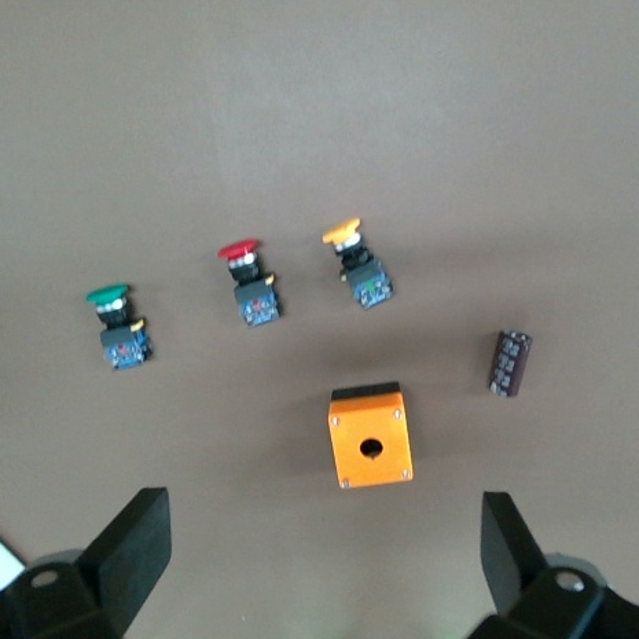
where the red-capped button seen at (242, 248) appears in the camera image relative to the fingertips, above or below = Above.
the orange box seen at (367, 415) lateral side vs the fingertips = Right.
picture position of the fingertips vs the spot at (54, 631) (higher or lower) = Higher.
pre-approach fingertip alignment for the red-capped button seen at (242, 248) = 99 mm to the left / 80 mm up.
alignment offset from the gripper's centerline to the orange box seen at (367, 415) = 15 mm to the right / 76 mm down.
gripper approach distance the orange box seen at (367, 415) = 327 mm.
